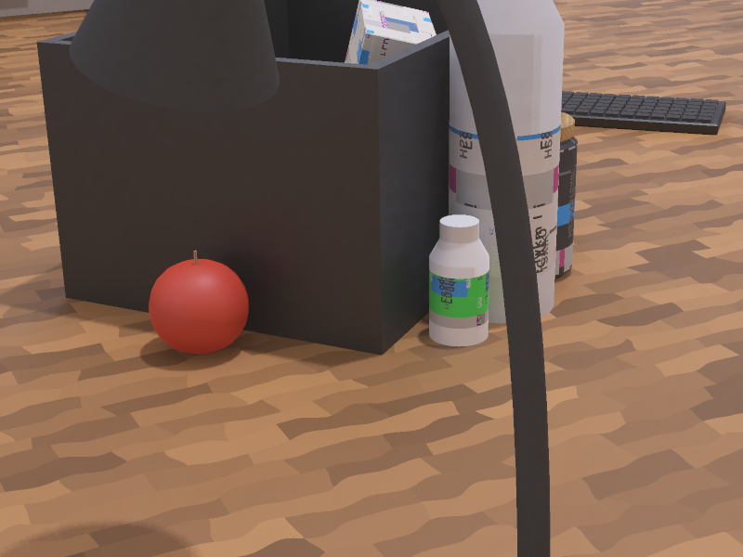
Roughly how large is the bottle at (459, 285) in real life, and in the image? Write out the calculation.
True size ≈ 10.1 cm
Endpoints: (459, 214), (459, 345)
Size in pixels = 345 − 214 = 131 px
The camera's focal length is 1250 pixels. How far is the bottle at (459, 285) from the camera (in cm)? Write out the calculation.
Distance from the camera = focal length × true size ÷ size in pixels = 1250 × 10.1 ÷ 131 = 96.4 cm
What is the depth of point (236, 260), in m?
0.99
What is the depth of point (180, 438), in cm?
83.8
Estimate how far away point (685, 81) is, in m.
1.83
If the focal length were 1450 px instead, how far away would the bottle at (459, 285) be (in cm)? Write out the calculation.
Distance from the camera = focal length × true size ÷ size in pixels = 1450 × 10.1 ÷ 131 = 111.8 cm
